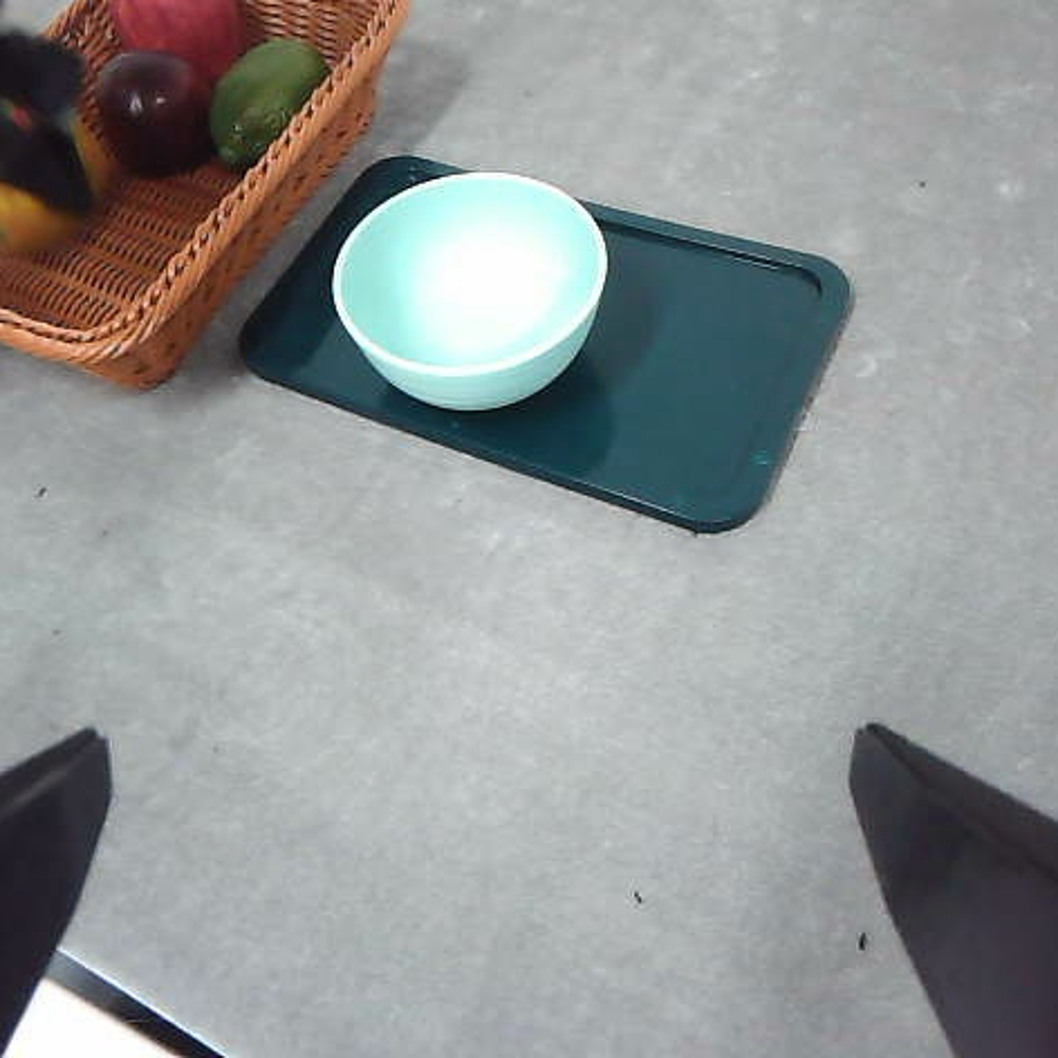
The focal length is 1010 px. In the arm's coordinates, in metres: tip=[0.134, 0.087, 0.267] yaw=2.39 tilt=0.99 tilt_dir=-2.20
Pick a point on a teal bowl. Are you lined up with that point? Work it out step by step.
Teal bowl: at (469, 283)
Going straight down, the gripper lands at: (609, 1052)
Gap right in the image: about -0.044 m
Gap up in the image: about 0.326 m
Image right, in the arm's axes = (cos(yaw), sin(yaw)) = (cos(2.39), sin(2.39)) = (-0.731, 0.683)
Image up, in the arm's axes = (-sin(yaw), cos(yaw)) = (-0.683, -0.731)
Move = gap right * image right + gap up * image up = -0.044 * (-0.731, 0.683) + 0.326 * (-0.683, -0.731) = (-0.190, -0.268) m
Goal = tip + move = (0.134, 0.087) + (-0.190, -0.268) = (-0.056, -0.181) m
Length of the move = sqrt((-0.190)^2 + (-0.268)^2) = 0.329 m
Lined up (within 0.02 m)? 0.329 >= 0.02, so no
